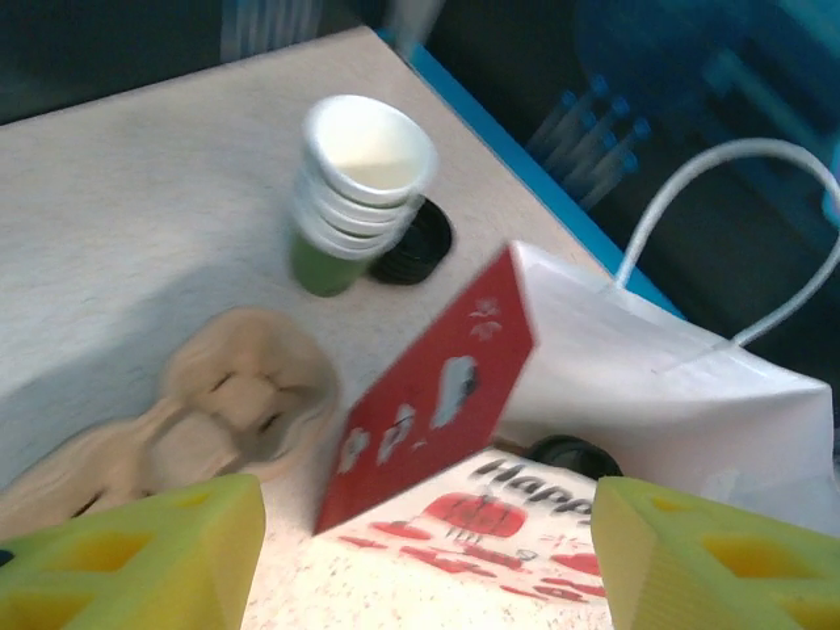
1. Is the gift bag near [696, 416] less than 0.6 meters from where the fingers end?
Yes.
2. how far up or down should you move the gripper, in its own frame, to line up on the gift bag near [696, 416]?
Down: 0.139 meters.
